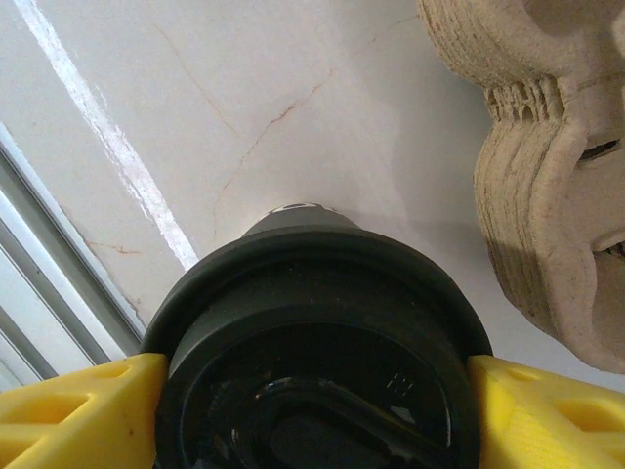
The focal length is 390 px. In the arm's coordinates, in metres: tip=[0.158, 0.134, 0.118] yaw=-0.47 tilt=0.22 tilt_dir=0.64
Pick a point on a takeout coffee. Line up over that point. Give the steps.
Takeout coffee: pixel (312, 332)
Spot straight below the gripper: (316, 371)
Offset right in the image ≈ -0.001 m
Offset up in the image ≈ 0.018 m
Image right, in the arm's axes = (cos(yaw), sin(yaw)) = (cos(-0.47), sin(-0.47)) = (0.892, -0.453)
Image up, in the arm's axes = (-sin(yaw), cos(yaw)) = (0.453, 0.892)
Move = offset right × image right + offset up × image up = -0.001 × (0.892, -0.453) + 0.018 × (0.453, 0.892) = (0.007, 0.017) m
Target = tip + move = (0.158, 0.134) + (0.007, 0.017) = (0.165, 0.151) m
Distance to move = √(0.007² + 0.017²) = 0.018 m
Lined up to begin with (within 0.02 m)? 0.018 < 0.02, so yes
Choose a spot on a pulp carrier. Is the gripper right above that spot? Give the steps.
Pulp carrier: pixel (557, 195)
Spot straight below the gripper: (316, 371)
Offset right in the image ≈ 0.075 m
Offset up in the image ≈ 0.038 m
Image right, in the arm's axes = (cos(yaw), sin(yaw)) = (cos(-0.47), sin(-0.47)) = (0.892, -0.453)
Image up, in the arm's axes = (-sin(yaw), cos(yaw)) = (0.453, 0.892)
Move = offset right × image right + offset up × image up = 0.075 × (0.892, -0.453) + 0.038 × (0.453, 0.892) = (0.084, 0.000) m
Target = tip + move = (0.158, 0.134) + (0.084, 0.000) = (0.242, 0.134) m
Distance to move = √(0.084² + 0.000²) = 0.084 m
Lined up (within 0.02 m)? 0.084 ≥ 0.02, so no
